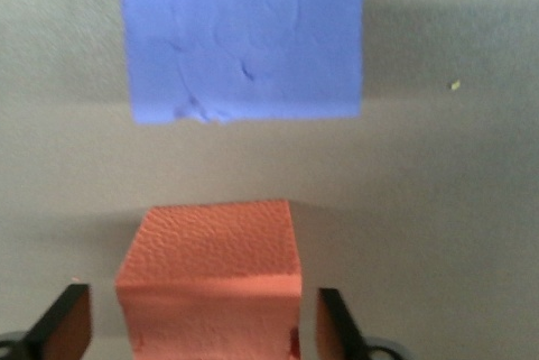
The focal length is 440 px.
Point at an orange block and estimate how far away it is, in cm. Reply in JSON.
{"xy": [211, 305], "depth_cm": 13.2}
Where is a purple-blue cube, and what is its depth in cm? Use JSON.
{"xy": [239, 2], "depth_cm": 10.5}
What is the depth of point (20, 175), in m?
0.185
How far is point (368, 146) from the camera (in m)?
0.175
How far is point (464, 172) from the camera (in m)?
0.177
